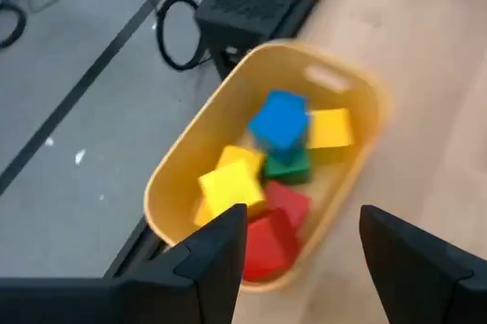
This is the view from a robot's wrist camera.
Query: At what distance from the camera does the yellow cube seen at (329, 134) appear? (Unit: centimeters) Number only.
Result: 20.9
Query: Work out where to send the fingers, relative to themselves, to reach the red block seen at (273, 245). (Unit: centimeters)
Result: 1.2 to the left, 3.8 down and 4.2 forward
Query: Does the yellow cube seen at (329, 134) appear on the right-hand side relative to the gripper?
Result: Yes.
